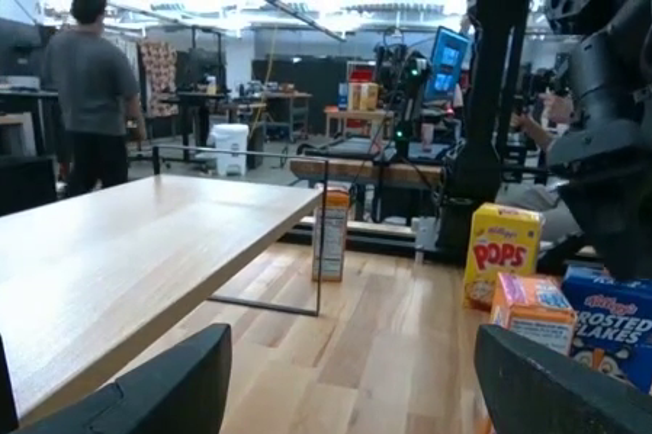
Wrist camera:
Query: Answer right or left: which side of the blue cereal box near (x=625, y=311) is the gripper on in the image?
Result: Left.
Query: Relative to the orange box near (x=532, y=309), is the gripper on the left side? True or false?
Result: True.
